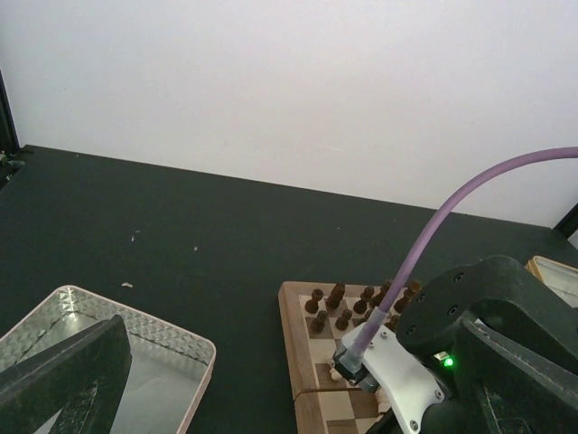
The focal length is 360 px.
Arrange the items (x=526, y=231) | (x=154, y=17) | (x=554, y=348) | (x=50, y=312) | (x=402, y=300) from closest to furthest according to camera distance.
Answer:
1. (x=554, y=348)
2. (x=50, y=312)
3. (x=402, y=300)
4. (x=154, y=17)
5. (x=526, y=231)

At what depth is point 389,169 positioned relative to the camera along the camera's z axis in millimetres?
720

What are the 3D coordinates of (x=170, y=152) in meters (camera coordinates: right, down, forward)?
(-0.221, -0.124, 0.650)

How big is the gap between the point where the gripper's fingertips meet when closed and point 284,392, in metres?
0.316

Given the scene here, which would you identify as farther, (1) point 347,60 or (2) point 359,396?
(1) point 347,60

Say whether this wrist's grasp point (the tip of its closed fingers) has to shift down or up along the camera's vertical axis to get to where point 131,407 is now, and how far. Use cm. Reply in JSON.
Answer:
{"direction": "down", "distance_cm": 14.0}

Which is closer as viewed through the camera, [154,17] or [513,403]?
[513,403]

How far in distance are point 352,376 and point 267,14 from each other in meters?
0.501

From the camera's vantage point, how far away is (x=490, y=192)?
0.785 m

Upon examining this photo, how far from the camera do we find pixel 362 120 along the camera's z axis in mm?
645

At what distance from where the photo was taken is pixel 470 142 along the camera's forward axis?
0.695 m

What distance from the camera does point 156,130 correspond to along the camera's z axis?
2.038 feet

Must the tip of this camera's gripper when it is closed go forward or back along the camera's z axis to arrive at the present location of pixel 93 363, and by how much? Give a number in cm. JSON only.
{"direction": "back", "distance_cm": 1.7}

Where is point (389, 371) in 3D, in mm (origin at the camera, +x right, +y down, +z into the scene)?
(65, 99, 231)

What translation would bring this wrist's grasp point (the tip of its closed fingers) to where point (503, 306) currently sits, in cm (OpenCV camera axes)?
(9.1, 0.4, 5.5)

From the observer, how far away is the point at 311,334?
0.407m

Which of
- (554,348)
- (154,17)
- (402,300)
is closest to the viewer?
(554,348)

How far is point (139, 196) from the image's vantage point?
1.821 ft

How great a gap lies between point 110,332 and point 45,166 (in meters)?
0.592

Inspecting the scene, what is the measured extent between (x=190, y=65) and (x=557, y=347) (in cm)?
57.5

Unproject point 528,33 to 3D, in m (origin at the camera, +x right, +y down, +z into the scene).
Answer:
(0.388, -0.304, 0.571)

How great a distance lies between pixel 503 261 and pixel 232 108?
20.76 inches

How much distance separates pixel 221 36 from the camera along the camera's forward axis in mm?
534

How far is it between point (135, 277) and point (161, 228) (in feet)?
0.314

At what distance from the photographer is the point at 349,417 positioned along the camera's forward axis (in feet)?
1.133

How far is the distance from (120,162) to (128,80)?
0.137 meters

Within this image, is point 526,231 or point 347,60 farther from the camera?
point 526,231
